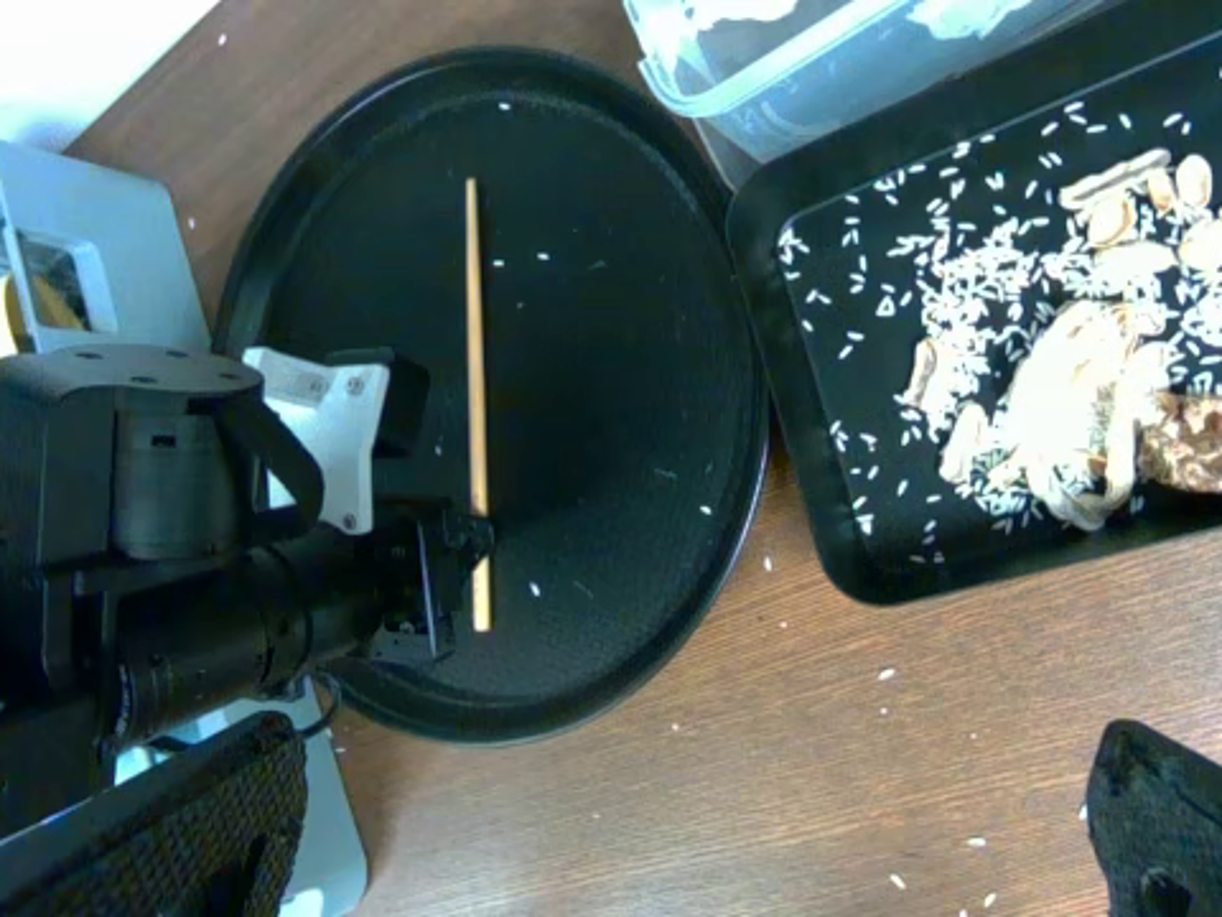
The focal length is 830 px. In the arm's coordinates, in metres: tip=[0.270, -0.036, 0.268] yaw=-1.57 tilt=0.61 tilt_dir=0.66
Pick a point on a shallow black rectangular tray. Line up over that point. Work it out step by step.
Shallow black rectangular tray: pixel (1139, 62)
Going straight down, the gripper lands at: (951, 564)
Offset right in the picture ~ 0.073 m
Offset up in the picture ~ 0.198 m
Picture right, in the arm's axes = (cos(yaw), sin(yaw)) = (cos(-1.57), sin(-1.57)) = (0.001, -1.000)
Picture up, in the arm's axes = (-sin(yaw), cos(yaw)) = (1.000, 0.001)
Move = offset right * picture right + offset up * picture up = 0.073 * (0.001, -1.000) + 0.198 * (1.000, 0.001) = (0.198, -0.073) m
Goal = tip + move = (0.270, -0.036) + (0.198, -0.073) = (0.468, -0.109) m
Length of the move = sqrt(0.198**2 + (-0.073)**2) = 0.211 m
Lined up to begin with (within 0.02 m)? 0.211 >= 0.02, so no
